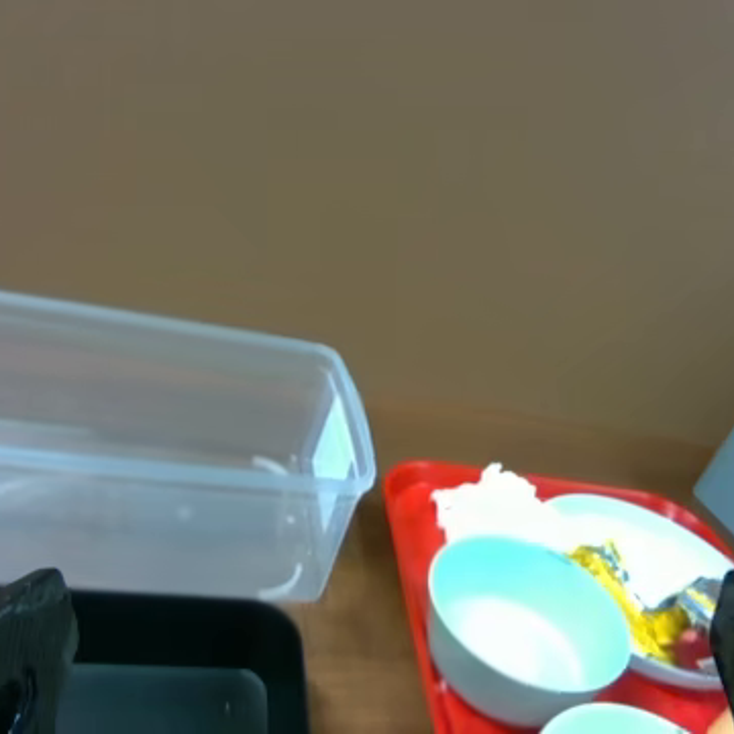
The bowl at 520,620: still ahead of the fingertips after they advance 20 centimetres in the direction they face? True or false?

true

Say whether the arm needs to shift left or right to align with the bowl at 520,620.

right

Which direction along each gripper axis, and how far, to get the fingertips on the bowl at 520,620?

right: 7.9 centimetres, down: 26.2 centimetres, forward: 24.2 centimetres

